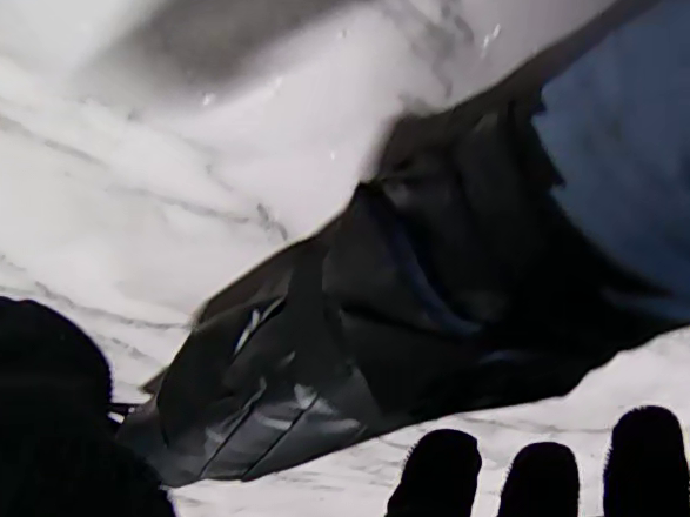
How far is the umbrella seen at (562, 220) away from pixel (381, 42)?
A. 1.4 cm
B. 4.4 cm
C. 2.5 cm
B
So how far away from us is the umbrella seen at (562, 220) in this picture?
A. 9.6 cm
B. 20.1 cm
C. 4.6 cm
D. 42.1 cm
A
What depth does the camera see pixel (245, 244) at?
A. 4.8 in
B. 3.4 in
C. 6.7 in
C
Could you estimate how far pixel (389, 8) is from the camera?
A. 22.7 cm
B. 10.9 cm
B
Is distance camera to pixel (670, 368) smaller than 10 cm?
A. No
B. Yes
A
